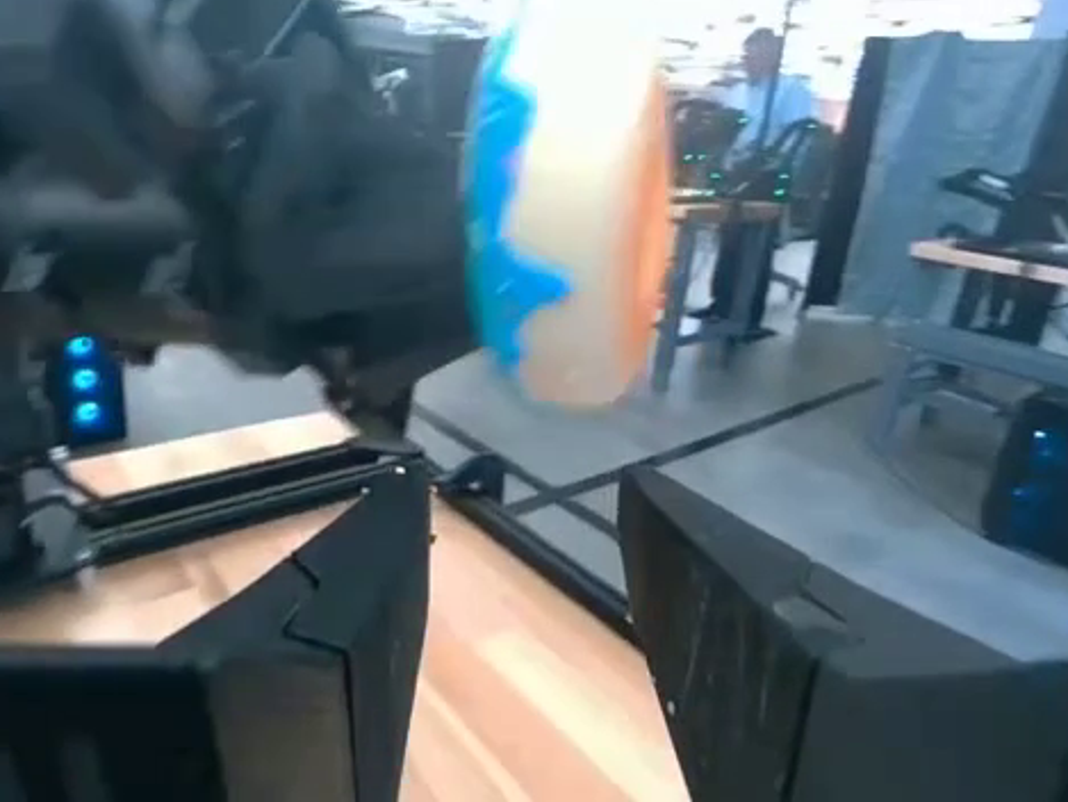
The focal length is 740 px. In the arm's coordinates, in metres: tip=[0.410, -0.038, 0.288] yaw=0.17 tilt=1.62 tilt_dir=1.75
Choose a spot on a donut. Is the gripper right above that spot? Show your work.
Donut: at (572, 187)
Where the gripper would land: below the image
Gap right in the image ≈ 0.008 m
Gap up in the image ≈ 0.027 m
Image right, in the arm's axes = (cos(yaw), sin(yaw)) = (cos(0.17), sin(0.17)) = (0.986, 0.169)
Image up, in the arm's axes = (-sin(yaw), cos(yaw)) = (-0.169, 0.986)
Move = gap right · image right + gap up · image up = 0.008 · (0.986, 0.169) + 0.027 · (-0.169, 0.986) = (0.003, 0.028) m
Target = tip + move = (0.410, -0.038) + (0.003, 0.028) = (0.413, -0.010) m
Length of the move = √(0.003² + 0.028²) = 0.028 m
Lined up (within 0.02 m)? 0.028 ≥ 0.02, so no
